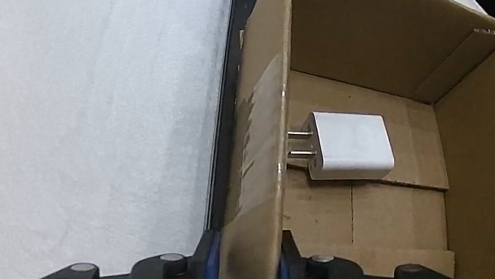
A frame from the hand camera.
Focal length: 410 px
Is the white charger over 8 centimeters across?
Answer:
No
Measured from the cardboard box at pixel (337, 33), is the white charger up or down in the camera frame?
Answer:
Down
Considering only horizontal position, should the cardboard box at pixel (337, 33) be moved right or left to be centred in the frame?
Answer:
Left
